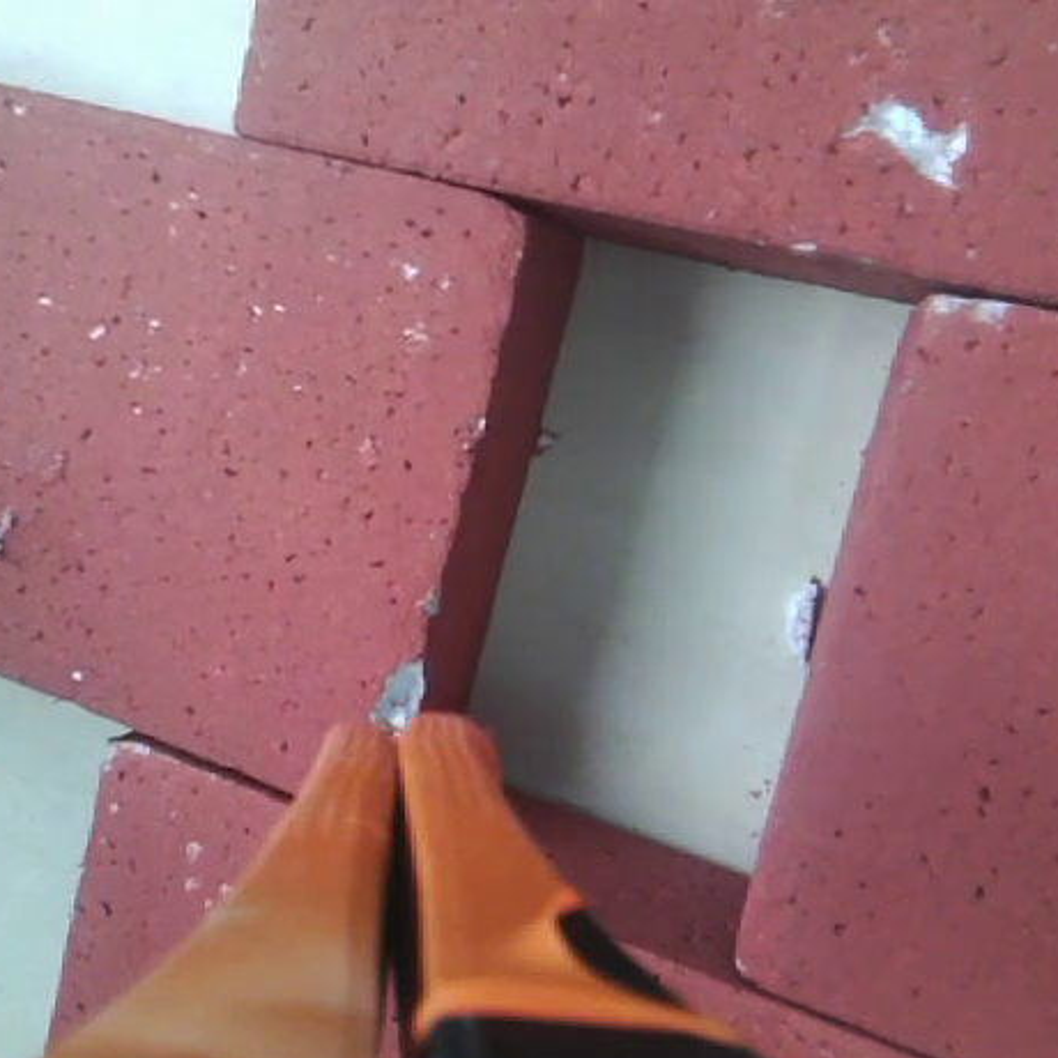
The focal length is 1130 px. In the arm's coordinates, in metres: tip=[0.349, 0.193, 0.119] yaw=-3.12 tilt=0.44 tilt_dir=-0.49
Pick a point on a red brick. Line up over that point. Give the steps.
Red brick: pixel (675, 125)
Spot straight below the gripper: (633, 571)
Error right in the picture ≈ 0.010 m
Error up in the picture ≈ 0.085 m
Picture right, in the arm's axes = (cos(yaw), sin(yaw)) = (cos(-3.12), sin(-3.12)) = (-1.000, -0.022)
Picture up, in the arm's axes = (-sin(yaw), cos(yaw)) = (0.022, -1.000)
Move = error right * picture right + error up * picture up = 0.010 * (-1.000, -0.022) + 0.085 * (0.022, -1.000) = (-0.008, -0.085) m
New position = tip + move = (0.349, 0.193) + (-0.008, -0.085) = (0.341, 0.108) m
Distance to move = sqrt((-0.008)^2 + (-0.085)^2) = 0.085 m
Lined up already (within 0.02 m)? 0.085 >= 0.02, so no
